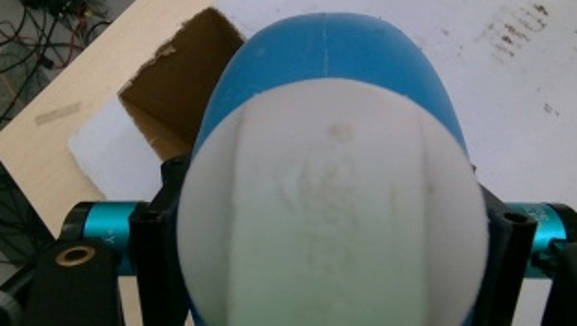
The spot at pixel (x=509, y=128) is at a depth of 41cm.
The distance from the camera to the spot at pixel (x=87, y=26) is 126cm.
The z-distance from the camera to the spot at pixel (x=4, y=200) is 119cm.
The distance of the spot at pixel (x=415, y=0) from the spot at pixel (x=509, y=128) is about 17cm.
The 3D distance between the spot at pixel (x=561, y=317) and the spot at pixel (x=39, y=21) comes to 157cm.
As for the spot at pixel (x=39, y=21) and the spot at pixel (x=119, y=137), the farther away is the spot at pixel (x=39, y=21).
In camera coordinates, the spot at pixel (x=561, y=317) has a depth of 7cm.
